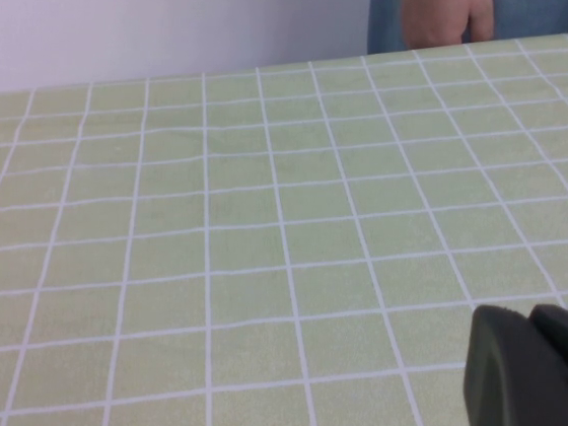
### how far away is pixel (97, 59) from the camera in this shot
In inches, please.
31 inches.

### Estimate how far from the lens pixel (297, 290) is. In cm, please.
Roughly 41 centimetres.

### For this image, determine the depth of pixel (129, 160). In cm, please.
Roughly 53 centimetres.

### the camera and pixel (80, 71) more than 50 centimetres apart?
yes

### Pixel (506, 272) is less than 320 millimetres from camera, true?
no

